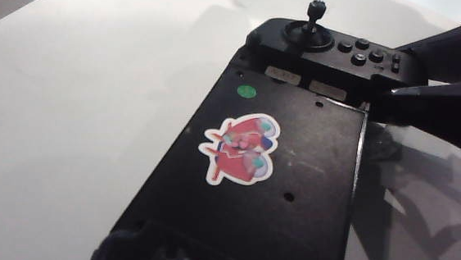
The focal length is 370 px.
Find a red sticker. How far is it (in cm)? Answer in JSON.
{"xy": [241, 149], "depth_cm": 16.4}
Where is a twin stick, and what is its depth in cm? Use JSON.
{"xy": [314, 14], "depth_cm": 21.0}
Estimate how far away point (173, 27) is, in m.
0.26
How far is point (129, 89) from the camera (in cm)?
21.2
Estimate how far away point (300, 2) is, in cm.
33.5
